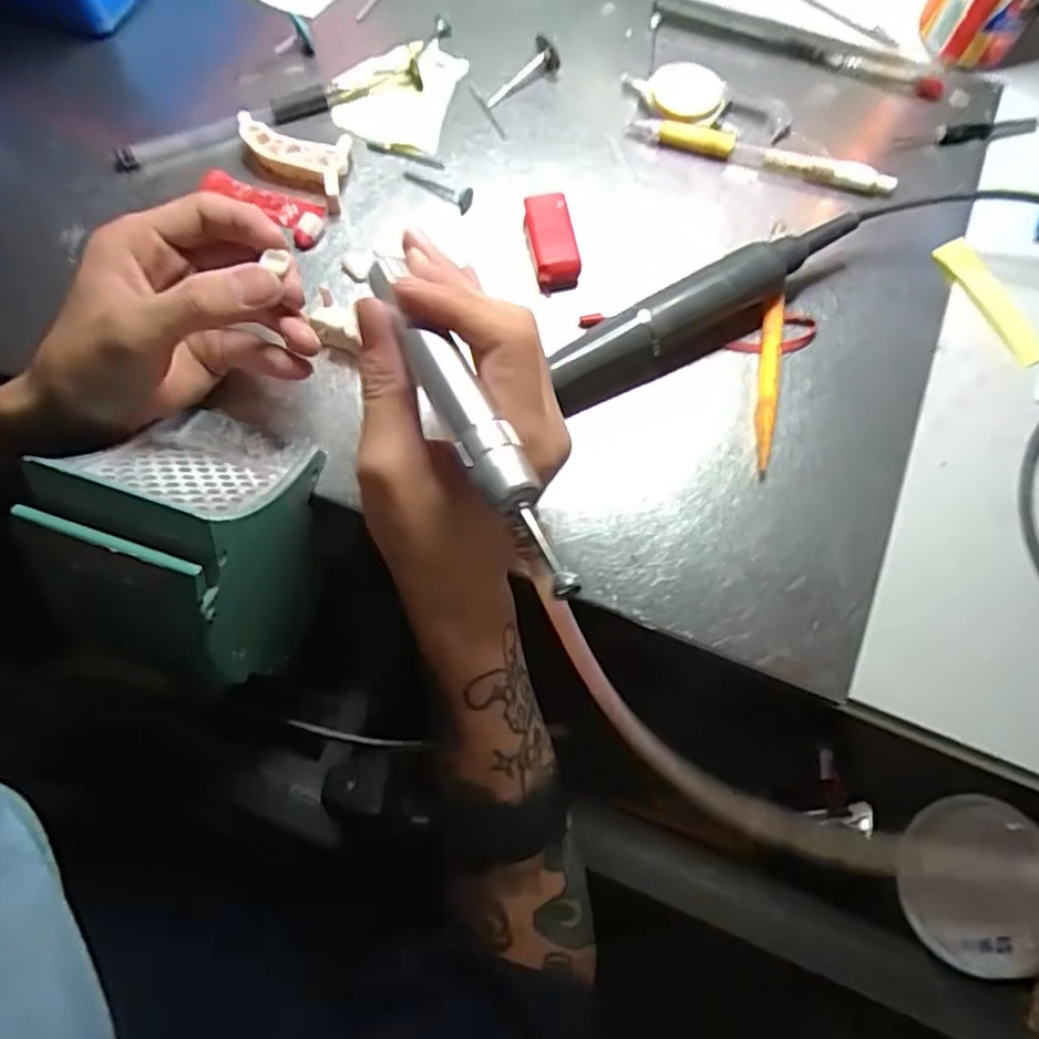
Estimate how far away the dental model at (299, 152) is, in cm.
35.8
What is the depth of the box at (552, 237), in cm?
35.1
